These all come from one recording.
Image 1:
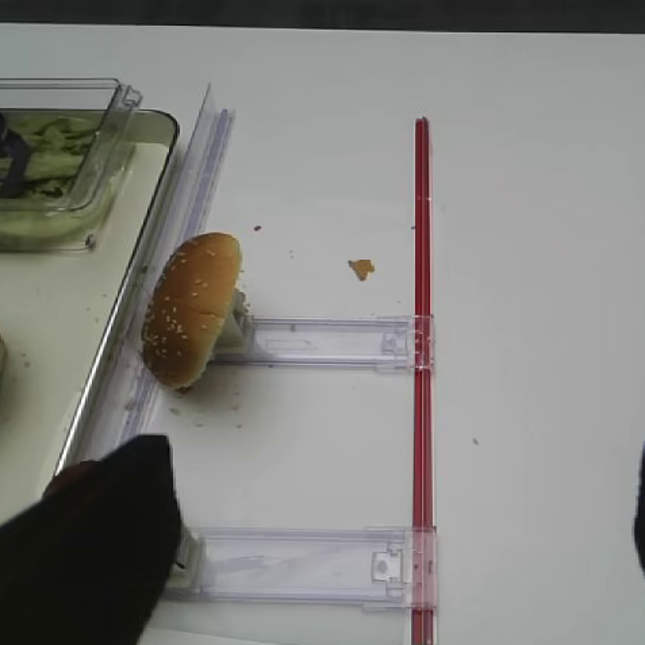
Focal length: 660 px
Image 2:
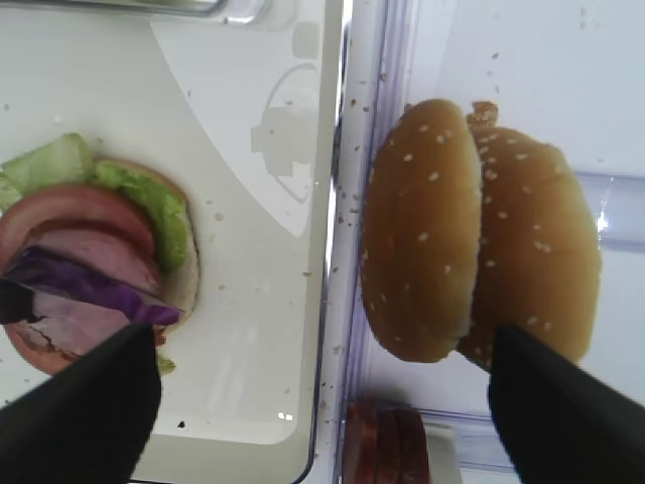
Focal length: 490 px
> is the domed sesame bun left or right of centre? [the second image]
Right.
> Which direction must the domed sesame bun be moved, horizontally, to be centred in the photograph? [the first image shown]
Right.
